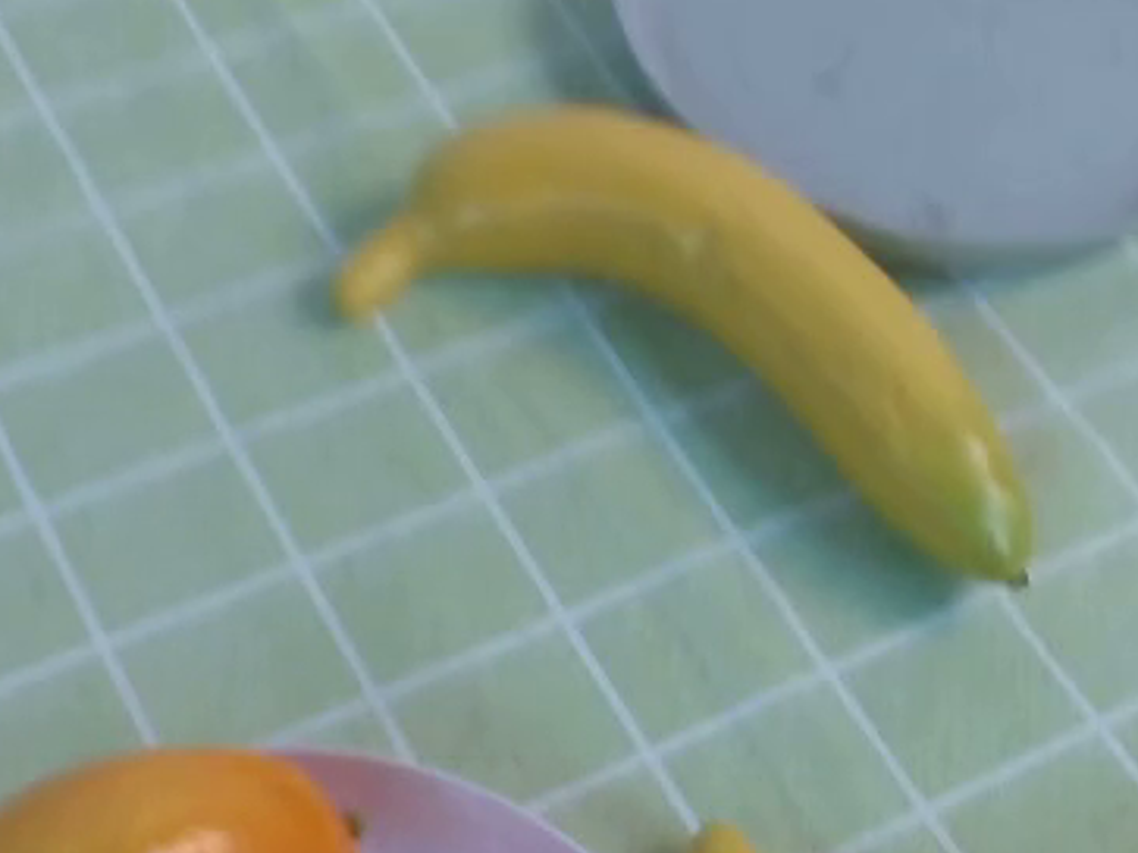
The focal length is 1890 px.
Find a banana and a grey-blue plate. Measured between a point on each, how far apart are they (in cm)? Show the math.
Banana: pixel (587, 189), depth ≈ 44.5 cm
Grey-blue plate: pixel (992, 39), depth ≈ 52.3 cm
Offset in the image plane ≈ 12.5 cm
Depth offset = 52.3 - 44.5 = 7.8 cm
Straight-line distance = √(offset in the image plane² + depth offset²) = √(12.5² + 7.8²) = 14.7 cm
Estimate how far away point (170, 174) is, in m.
0.49
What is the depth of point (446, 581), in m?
0.43
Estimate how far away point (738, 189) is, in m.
0.44
